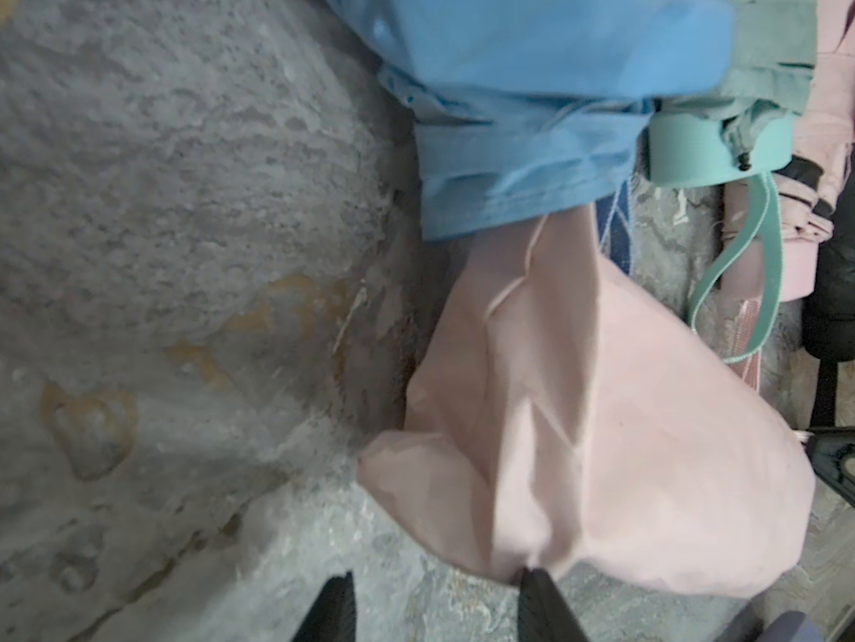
the fabric near (x=584, y=443) camera distance: 9 centimeters
wrist-cam vertical offset from the gripper axis to the fabric near (x=584, y=443): Up 3 centimeters
